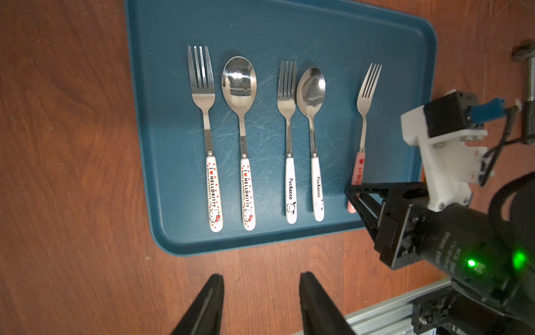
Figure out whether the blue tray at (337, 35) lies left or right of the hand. Right, I think.
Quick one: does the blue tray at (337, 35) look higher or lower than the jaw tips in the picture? The blue tray at (337, 35) is higher in the picture.
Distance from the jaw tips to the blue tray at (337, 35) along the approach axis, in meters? Approximately 0.208 m.
